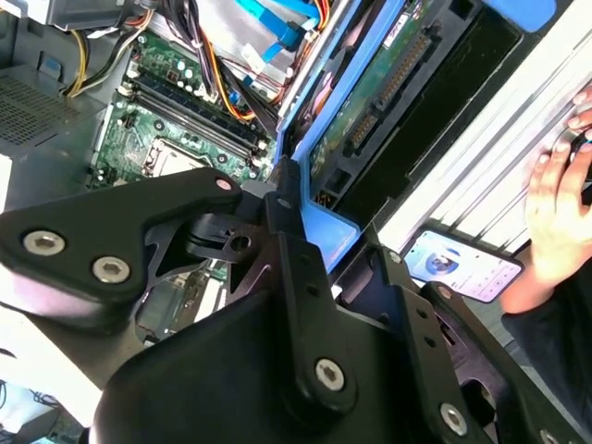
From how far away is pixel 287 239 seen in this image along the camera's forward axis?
0.095 metres

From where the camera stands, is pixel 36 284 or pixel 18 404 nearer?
pixel 36 284

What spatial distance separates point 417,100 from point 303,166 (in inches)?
2.05

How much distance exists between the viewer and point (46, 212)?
7.2cm

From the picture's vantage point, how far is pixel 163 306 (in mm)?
418

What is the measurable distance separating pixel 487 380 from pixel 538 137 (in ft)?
1.316

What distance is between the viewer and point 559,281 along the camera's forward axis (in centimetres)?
48.5

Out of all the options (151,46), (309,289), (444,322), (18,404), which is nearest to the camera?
(309,289)

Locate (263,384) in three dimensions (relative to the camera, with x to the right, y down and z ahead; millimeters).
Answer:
(-6, 30, 66)

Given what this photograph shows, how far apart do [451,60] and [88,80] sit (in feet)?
1.192

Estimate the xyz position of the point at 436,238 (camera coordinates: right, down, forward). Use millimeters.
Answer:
(178, 24, 460)

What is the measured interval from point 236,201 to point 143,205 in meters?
0.032

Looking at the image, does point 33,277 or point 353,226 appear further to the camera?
point 353,226

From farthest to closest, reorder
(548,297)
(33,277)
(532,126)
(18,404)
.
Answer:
(18,404)
(548,297)
(532,126)
(33,277)

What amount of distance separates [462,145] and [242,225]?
37.4 cm

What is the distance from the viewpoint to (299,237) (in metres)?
0.105

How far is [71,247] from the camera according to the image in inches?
2.68

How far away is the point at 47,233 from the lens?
68 mm

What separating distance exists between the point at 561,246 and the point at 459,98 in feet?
1.301

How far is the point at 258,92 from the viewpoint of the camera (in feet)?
1.092

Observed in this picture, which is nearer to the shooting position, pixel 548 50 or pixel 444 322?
pixel 444 322

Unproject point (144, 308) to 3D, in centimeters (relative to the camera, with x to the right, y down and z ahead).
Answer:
(-16.5, 9.8, 40.0)

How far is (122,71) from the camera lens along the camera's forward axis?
37.1cm
